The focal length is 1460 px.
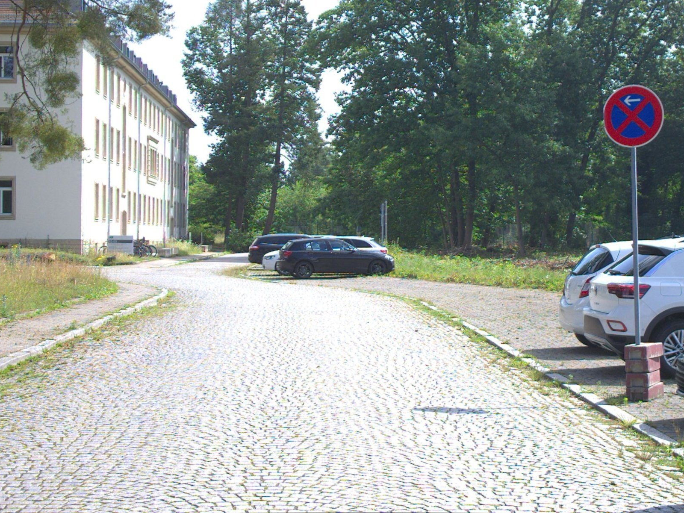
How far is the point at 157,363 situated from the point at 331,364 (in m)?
2.03

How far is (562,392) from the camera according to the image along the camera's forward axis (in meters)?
15.3

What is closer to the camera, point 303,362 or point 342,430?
point 342,430

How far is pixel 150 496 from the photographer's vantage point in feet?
27.9

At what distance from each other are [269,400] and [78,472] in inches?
158

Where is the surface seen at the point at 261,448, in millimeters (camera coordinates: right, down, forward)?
(-571, 1354, 10436)

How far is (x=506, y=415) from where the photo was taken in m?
12.9

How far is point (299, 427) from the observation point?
11612mm

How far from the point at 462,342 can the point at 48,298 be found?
9161mm

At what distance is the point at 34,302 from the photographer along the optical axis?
1034 inches

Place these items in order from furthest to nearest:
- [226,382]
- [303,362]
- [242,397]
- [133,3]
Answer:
[133,3] → [303,362] → [226,382] → [242,397]

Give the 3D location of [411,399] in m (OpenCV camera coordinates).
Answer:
(0.66, 1.35, 13.98)

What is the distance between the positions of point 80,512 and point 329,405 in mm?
5066

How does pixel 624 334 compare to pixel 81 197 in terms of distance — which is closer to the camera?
pixel 624 334

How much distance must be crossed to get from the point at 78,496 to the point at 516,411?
5466 mm

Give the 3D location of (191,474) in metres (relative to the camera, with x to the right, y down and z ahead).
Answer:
(-0.96, 1.37, 9.33)

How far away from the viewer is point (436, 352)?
63.5ft

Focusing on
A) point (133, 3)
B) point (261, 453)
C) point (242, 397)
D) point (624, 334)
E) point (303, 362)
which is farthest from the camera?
point (133, 3)

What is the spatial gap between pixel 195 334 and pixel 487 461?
12.2 metres

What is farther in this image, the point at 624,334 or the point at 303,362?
the point at 303,362

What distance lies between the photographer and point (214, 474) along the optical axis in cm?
936

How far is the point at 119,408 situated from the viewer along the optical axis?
12758mm

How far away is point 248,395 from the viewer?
13.7m
